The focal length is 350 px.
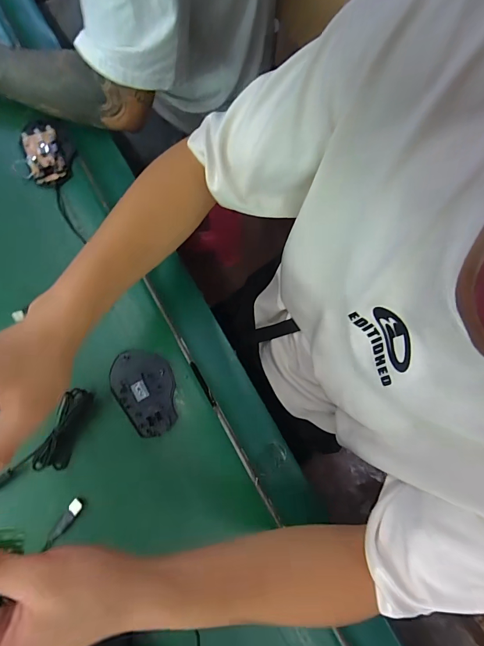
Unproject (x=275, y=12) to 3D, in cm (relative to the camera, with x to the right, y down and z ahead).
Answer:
(6.5, -60.6, 68.3)

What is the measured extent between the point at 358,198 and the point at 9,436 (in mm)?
295

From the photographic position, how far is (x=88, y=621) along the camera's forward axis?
21.7 centimetres

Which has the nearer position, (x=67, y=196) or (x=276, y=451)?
(x=276, y=451)

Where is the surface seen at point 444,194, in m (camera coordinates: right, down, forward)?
(0.124, -0.079, 0.215)

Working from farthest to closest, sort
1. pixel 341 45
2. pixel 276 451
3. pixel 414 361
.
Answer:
pixel 276 451 > pixel 414 361 > pixel 341 45

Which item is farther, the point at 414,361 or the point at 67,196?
the point at 67,196

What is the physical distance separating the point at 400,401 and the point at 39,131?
1.937 feet

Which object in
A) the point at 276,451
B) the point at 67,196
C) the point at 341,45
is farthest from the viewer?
the point at 67,196

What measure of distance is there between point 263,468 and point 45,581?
261 millimetres

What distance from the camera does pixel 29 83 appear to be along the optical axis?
47.1cm

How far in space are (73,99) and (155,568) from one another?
550 millimetres

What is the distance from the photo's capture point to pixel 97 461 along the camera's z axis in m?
0.43

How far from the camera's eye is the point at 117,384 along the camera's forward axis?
43.9 cm

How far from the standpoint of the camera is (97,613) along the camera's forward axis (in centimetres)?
21.9

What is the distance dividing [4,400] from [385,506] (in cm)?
33.9

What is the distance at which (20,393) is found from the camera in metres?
0.23

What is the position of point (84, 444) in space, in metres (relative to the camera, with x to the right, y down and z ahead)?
(-0.195, 0.150, 0.433)

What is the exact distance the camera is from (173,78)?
475mm

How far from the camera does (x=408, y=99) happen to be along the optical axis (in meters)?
0.21

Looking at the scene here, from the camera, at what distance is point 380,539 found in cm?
31.8

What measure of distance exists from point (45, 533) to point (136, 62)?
0.57 meters

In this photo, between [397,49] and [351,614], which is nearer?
[397,49]
